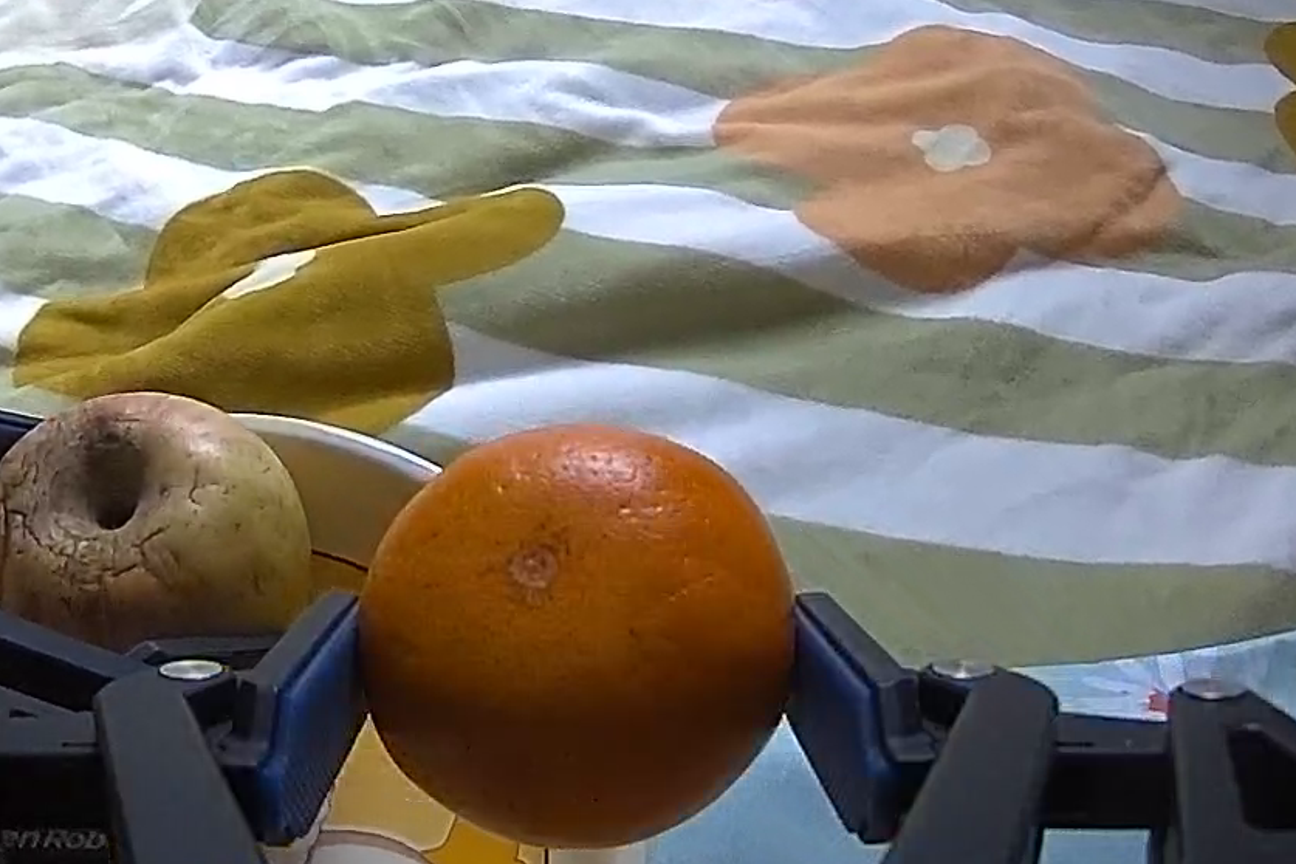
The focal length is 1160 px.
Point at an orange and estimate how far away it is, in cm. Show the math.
Position in the image: (575, 617)
Endpoints: (360, 637), (792, 637)
Apparent span = 792 - 360 = 432 px
Real span ≈ 4.8 cm
Depth = focal length * real span / apparent span = 1160 * 4.8 / 432 = 12.9 cm
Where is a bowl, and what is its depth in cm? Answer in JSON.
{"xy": [386, 853], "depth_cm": 22.1}
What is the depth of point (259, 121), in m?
0.754
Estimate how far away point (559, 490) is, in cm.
12.6
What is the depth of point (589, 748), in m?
0.115
